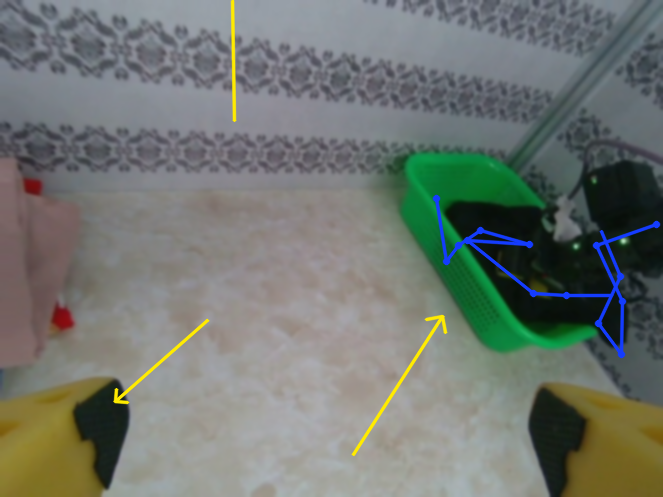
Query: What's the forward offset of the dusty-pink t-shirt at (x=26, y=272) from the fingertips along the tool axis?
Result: About 24.0cm along the axis.
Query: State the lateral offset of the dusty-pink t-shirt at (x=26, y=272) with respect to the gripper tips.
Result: Close to 26.6cm to the left.
